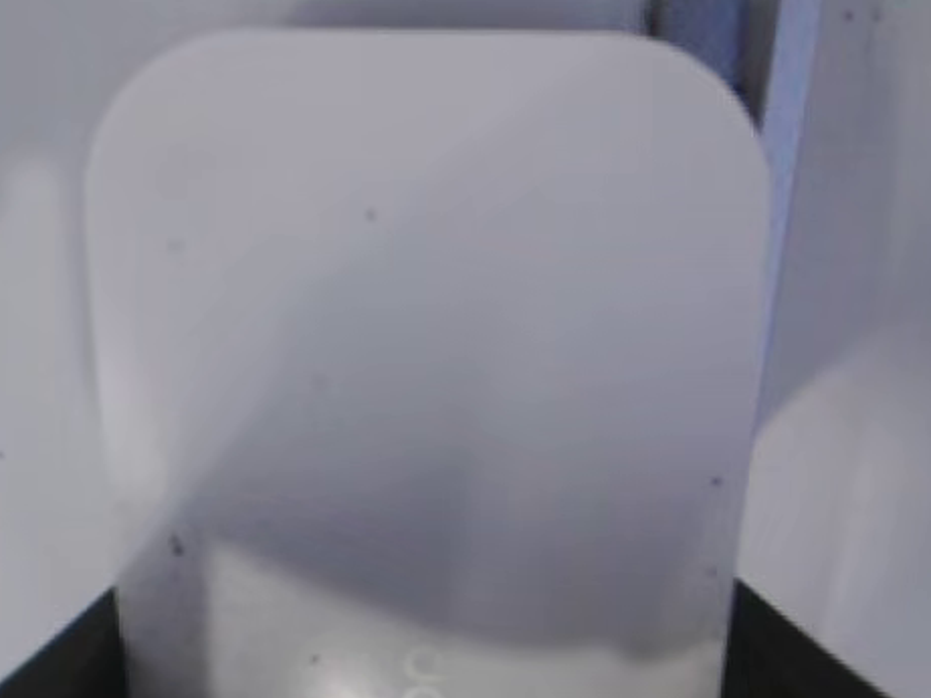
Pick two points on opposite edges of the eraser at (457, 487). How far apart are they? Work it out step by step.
Real size: about 5.8 cm
Endpoints: (122, 487), (742, 487)
Size in the image = 742 - 122 = 620 px
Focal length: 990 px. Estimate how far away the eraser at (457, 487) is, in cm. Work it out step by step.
Depth = focal length * real size / size in the image = 990 * 5.8 / 620 = 9.3 cm
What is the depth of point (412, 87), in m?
0.085
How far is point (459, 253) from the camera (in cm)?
8.8
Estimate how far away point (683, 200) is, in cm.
8.8
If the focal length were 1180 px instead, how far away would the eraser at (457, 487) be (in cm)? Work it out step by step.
Depth = focal length * real size / size in the image = 1180 * 5.8 / 620 = 11.0 cm
